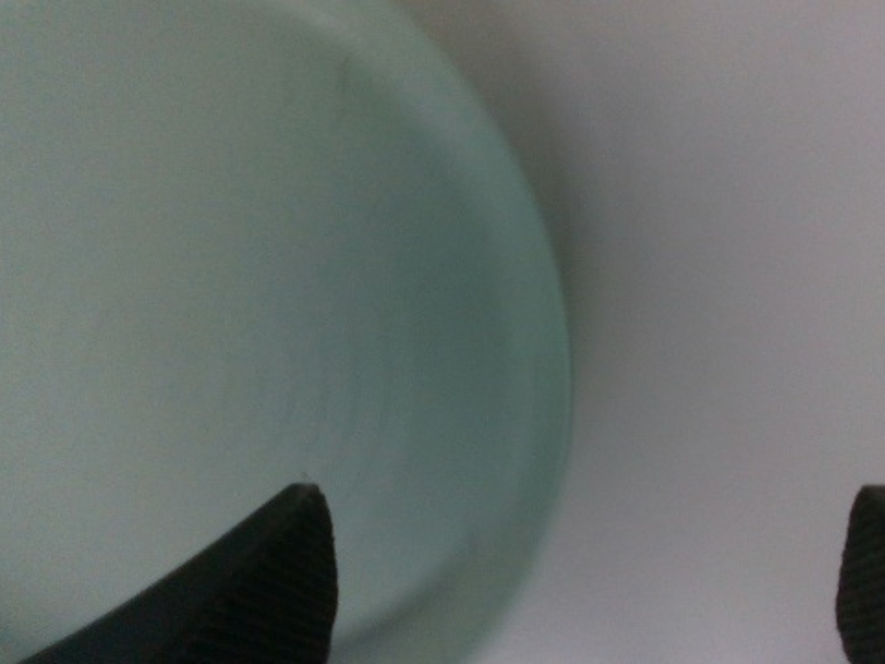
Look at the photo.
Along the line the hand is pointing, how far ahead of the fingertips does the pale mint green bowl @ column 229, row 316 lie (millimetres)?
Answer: 78 mm.
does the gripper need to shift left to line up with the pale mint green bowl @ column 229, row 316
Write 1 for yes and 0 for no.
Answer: 1
